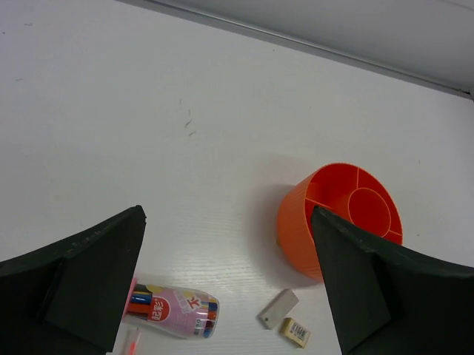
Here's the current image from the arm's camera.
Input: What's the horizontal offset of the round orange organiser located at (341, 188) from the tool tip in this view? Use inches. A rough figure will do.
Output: Right 6 in
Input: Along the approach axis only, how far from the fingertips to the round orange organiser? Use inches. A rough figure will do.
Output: About 7 in
